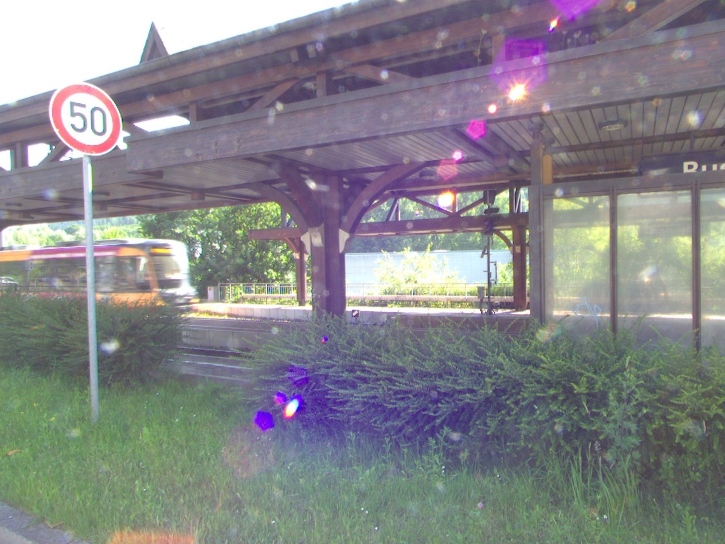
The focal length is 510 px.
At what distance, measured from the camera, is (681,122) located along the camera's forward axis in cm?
466

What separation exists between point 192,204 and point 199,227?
32853 mm

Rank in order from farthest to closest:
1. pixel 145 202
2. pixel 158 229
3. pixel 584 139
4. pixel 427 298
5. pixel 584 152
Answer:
pixel 158 229 > pixel 427 298 > pixel 145 202 > pixel 584 152 > pixel 584 139

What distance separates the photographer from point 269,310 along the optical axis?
23.3 meters

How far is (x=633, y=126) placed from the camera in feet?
15.4

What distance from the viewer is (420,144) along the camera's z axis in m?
5.36

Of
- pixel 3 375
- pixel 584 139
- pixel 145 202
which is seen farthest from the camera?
pixel 145 202

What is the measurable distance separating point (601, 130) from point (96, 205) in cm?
873

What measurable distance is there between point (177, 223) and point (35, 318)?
30831 millimetres

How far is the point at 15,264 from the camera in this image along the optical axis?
26.6m

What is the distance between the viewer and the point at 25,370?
21.2 ft

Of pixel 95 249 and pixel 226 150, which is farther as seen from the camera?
pixel 95 249

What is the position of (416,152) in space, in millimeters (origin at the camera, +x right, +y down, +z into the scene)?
(611, -1307, 5806)

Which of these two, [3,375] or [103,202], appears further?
[103,202]

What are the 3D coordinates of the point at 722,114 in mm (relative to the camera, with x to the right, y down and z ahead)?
(3114, -1313, 4392)

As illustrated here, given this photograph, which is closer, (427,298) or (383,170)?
(383,170)

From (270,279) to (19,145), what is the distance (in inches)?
753

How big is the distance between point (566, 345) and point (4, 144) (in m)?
11.7

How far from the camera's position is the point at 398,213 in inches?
845

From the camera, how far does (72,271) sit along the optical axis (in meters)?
27.9

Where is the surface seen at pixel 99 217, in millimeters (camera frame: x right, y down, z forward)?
(-5992, -1199, 11753)

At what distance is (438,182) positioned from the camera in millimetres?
7875

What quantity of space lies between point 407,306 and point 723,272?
19.0 meters
